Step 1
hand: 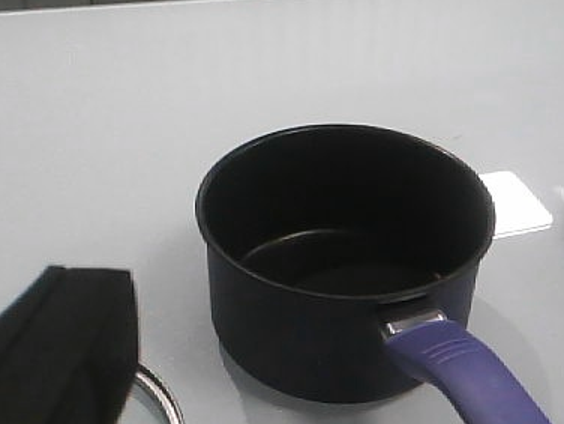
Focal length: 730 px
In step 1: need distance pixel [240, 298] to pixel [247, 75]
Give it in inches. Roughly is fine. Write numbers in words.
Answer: Sixteen inches.
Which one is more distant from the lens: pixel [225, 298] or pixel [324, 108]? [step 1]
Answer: Pixel [324, 108].
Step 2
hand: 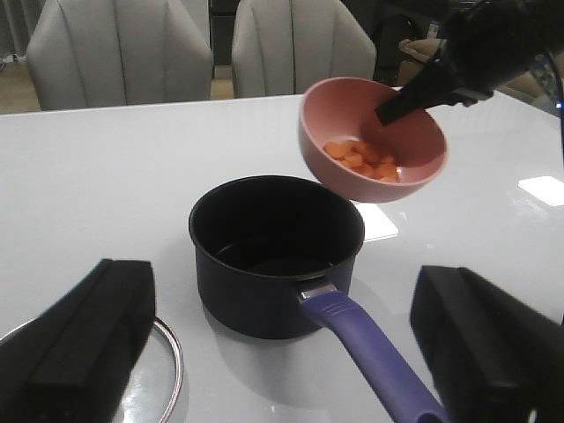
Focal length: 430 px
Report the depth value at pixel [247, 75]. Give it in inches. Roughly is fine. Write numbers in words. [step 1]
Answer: Twenty-nine inches.
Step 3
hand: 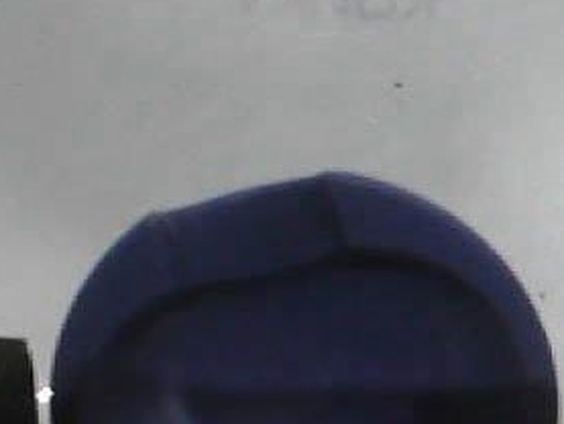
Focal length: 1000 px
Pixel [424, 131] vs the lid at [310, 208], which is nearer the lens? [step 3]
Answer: The lid at [310, 208].
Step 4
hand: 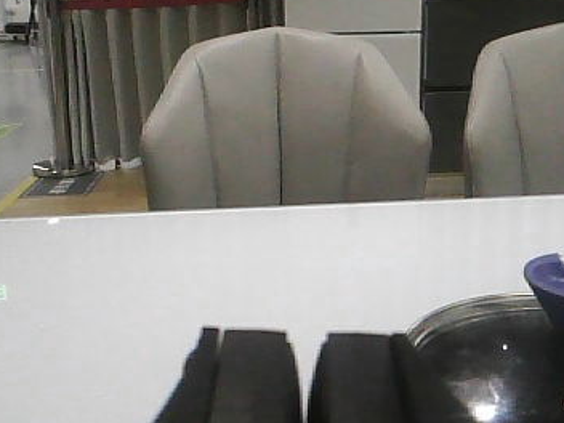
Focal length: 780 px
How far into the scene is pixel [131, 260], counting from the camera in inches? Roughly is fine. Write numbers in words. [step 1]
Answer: Twenty inches.
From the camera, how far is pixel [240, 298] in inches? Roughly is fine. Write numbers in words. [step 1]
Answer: Fifteen inches.
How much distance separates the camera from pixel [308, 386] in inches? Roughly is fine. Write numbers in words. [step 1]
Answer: Sixteen inches.
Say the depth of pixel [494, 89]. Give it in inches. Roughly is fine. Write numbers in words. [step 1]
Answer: Twenty-nine inches.
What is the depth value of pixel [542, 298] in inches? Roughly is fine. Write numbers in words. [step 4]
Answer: Fourteen inches.
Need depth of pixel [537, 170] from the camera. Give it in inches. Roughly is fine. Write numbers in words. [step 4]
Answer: Fifty-three inches.
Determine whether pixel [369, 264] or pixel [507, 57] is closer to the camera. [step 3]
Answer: Pixel [369, 264].
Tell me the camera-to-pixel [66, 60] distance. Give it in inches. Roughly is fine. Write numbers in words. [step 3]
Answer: Seven inches.
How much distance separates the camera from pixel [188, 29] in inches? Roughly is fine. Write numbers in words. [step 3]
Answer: Seven inches.
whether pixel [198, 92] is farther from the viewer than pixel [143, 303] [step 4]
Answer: Yes.
